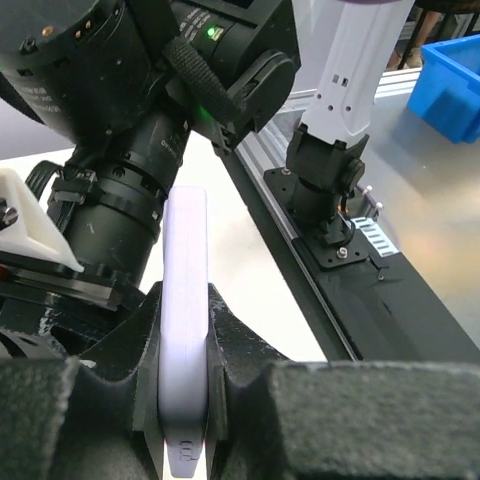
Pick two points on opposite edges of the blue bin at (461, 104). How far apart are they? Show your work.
Actual size ≈ 18.9 cm
Opposite edges: (457, 39), (457, 142)
Apparent size = 142 - 39 = 103 px
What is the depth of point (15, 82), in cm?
14.9
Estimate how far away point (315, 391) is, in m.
0.033
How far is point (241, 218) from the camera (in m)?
0.566
